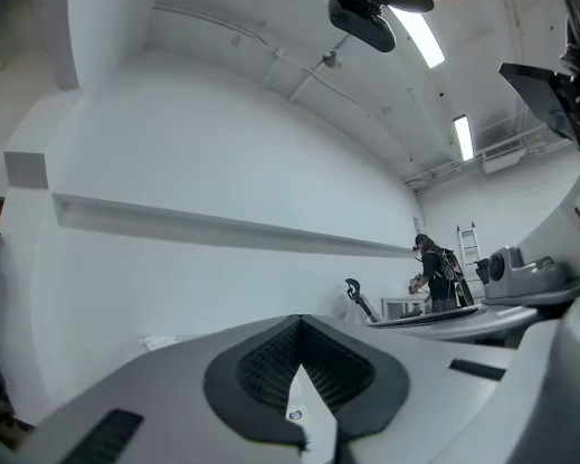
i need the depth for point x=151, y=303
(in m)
In camera coordinates, point x=151, y=303 has a depth of 0.787 meters.
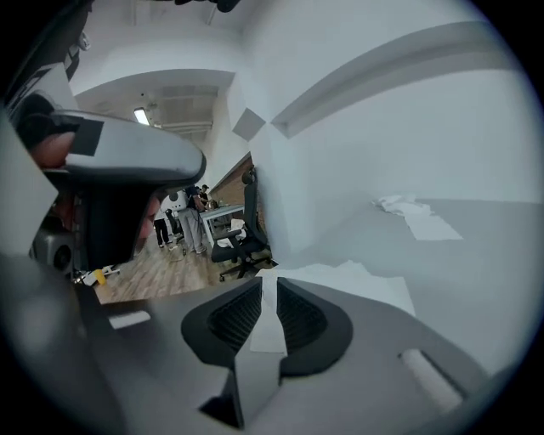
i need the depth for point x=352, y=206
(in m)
In camera coordinates, point x=352, y=206 has a depth of 0.758 meters.
